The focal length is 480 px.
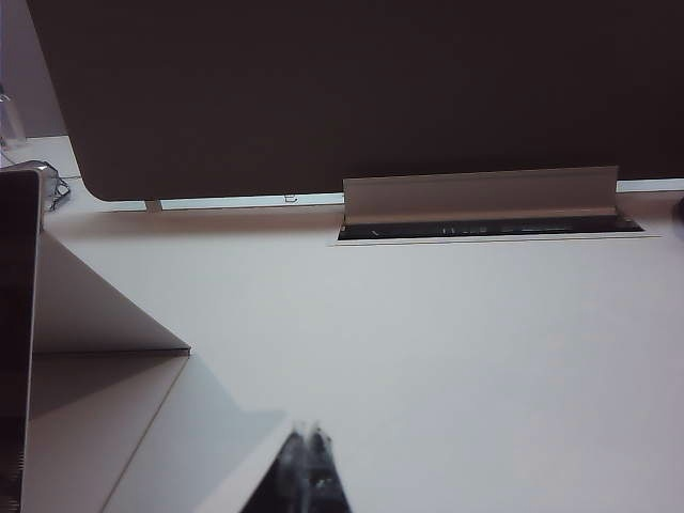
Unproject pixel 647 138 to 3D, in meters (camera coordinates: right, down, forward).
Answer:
(0.383, -0.149, 0.626)

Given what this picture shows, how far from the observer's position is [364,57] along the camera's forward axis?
62.3 centimetres

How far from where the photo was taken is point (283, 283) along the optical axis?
0.525 meters

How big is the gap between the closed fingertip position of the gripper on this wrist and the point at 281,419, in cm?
26.0

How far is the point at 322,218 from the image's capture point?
0.700 meters

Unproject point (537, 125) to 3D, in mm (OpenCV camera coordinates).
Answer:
(246, -168, 635)

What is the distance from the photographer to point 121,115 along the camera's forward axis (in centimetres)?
70.4

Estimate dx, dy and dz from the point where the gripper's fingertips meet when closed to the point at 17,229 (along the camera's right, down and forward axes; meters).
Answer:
(-0.151, -0.050, 0.140)

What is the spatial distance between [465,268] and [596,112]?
285 mm

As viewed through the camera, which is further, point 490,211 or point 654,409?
point 490,211

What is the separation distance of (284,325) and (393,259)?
17.0 cm

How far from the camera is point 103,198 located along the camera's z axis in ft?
2.533

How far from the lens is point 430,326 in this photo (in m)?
0.433

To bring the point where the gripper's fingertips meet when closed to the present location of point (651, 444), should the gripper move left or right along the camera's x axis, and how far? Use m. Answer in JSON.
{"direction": "right", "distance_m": 0.196}

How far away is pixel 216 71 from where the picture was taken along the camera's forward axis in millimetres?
657

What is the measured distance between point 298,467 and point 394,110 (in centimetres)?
48.5

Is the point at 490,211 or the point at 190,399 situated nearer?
the point at 190,399

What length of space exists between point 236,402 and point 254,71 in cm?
45.9

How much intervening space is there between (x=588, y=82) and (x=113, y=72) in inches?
24.67

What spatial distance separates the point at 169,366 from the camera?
0.406m

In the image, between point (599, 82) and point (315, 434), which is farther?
point (599, 82)

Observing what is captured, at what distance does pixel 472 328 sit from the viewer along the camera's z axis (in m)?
0.425

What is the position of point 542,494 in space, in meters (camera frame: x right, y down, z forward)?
(0.109, 0.134, 0.274)

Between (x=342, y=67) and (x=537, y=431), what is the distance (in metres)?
0.495

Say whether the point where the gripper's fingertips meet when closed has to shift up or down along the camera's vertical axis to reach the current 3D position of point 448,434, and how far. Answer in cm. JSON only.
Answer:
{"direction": "down", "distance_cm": 8.0}
